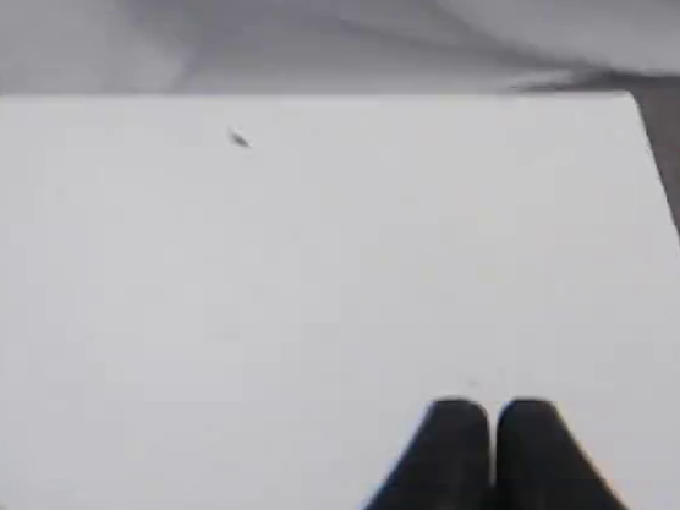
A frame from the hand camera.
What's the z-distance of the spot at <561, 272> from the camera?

The spot at <561, 272> has a depth from the camera of 46.3 centimeters.

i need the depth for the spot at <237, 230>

Measured from the camera, the spot at <237, 230> is 46.8 centimeters away.

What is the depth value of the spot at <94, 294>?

Looking through the camera, the spot at <94, 294> is about 44.9 centimeters away.

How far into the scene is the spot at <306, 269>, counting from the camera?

The depth at the spot at <306, 269> is 45.9 centimeters.

